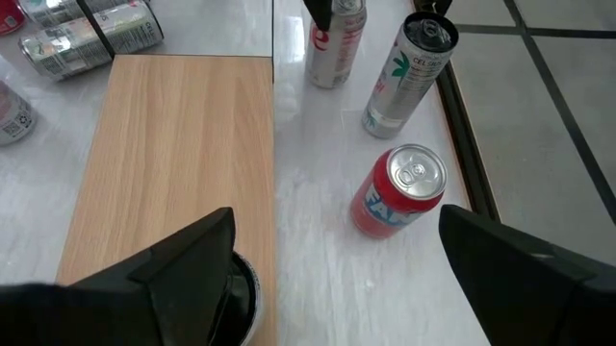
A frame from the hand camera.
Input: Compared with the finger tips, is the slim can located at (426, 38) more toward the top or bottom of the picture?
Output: top
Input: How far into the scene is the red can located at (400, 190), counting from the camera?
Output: ~26.3 cm
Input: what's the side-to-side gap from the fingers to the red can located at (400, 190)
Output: 6.6 cm to the right
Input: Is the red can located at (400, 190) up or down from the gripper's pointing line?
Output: down
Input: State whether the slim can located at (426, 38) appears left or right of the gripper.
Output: right
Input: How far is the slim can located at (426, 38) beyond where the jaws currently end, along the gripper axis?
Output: ~22.7 cm
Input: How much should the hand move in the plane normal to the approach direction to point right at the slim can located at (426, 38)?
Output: 10.1 cm to the right, 7.1 cm up
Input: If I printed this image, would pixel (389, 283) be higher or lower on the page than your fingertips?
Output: lower
